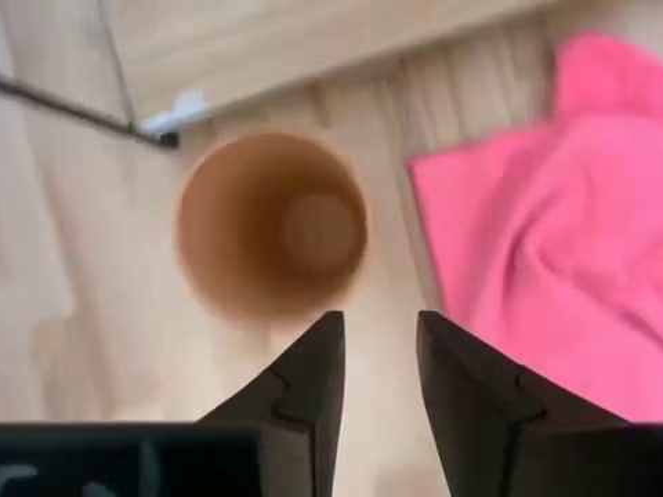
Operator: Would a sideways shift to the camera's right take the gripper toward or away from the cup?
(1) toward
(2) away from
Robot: 2
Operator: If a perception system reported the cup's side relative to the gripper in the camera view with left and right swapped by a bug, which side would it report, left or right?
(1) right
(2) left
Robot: 1
